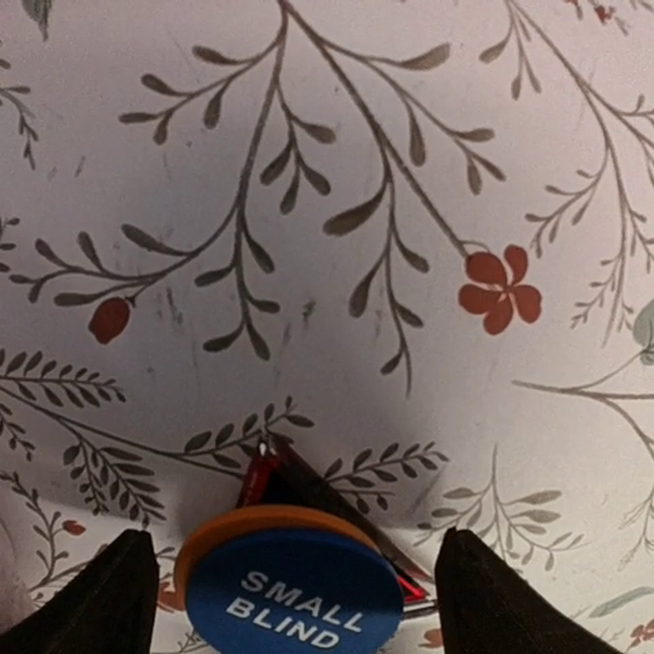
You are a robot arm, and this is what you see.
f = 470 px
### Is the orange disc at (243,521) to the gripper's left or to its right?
The orange disc at (243,521)? left.

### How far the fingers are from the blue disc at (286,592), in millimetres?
Around 10 mm to the blue disc at (286,592).

